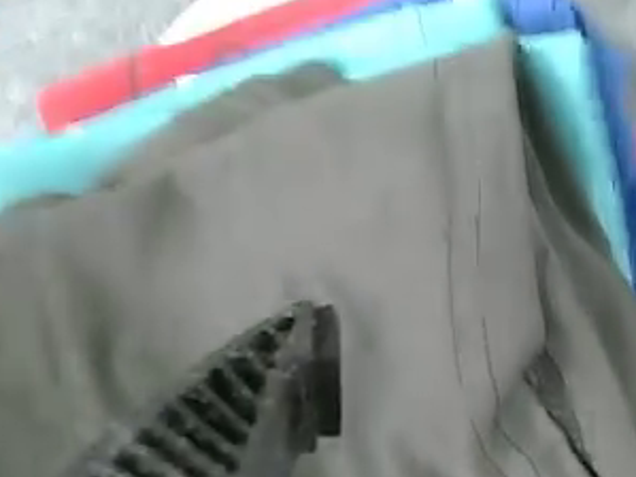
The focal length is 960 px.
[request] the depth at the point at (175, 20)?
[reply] Close to 34.9 centimeters.
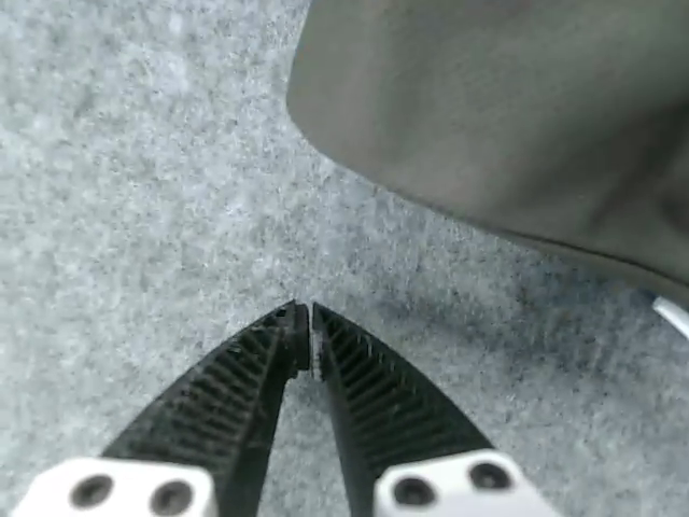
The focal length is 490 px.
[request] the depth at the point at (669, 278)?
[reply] Close to 12.9 centimeters.
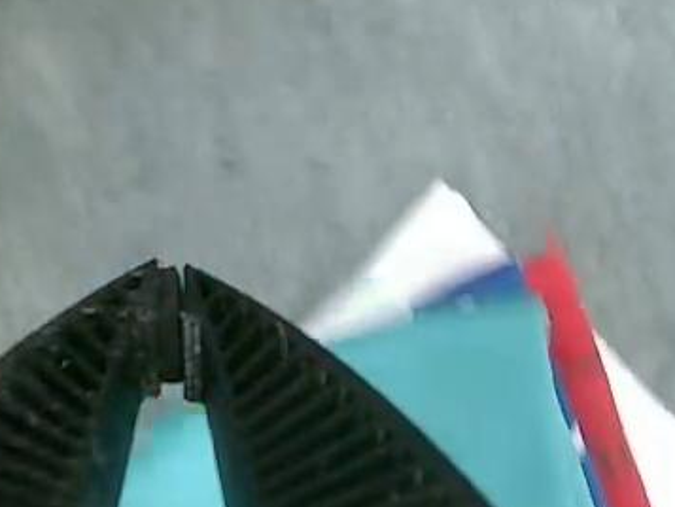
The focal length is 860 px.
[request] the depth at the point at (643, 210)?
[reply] Close to 31.0 centimeters.
